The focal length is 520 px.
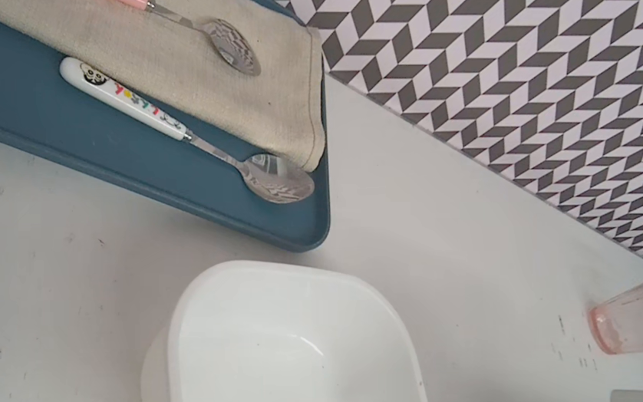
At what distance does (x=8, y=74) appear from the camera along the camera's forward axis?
0.29 metres

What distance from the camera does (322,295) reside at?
0.32 metres

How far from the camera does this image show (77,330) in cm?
25.4

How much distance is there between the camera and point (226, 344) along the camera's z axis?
315 mm

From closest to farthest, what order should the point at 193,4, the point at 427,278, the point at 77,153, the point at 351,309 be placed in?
1. the point at 77,153
2. the point at 351,309
3. the point at 193,4
4. the point at 427,278

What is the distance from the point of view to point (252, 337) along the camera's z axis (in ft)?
1.08

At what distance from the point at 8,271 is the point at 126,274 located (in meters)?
0.07

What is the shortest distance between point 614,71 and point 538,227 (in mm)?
198

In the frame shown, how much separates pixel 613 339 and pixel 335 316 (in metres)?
0.47

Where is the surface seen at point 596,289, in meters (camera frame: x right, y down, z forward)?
(0.355, 0.118, 0.771)

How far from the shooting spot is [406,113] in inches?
24.00

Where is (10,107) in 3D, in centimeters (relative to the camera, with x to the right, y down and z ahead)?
(-18.3, -5.2, 27.9)

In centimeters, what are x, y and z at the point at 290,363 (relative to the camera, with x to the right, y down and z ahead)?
(-2.3, 10.4, 34.3)

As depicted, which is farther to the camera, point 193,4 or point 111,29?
point 193,4

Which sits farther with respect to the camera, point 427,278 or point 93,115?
point 427,278

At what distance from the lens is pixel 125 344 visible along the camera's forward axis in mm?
269

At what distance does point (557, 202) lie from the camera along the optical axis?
786 mm

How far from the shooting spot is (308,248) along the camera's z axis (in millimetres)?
390

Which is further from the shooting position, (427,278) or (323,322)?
(427,278)

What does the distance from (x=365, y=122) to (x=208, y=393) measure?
0.34m

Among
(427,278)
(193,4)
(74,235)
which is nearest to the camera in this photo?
(74,235)

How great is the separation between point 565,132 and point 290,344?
1.524ft

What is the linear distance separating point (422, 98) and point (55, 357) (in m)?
0.46
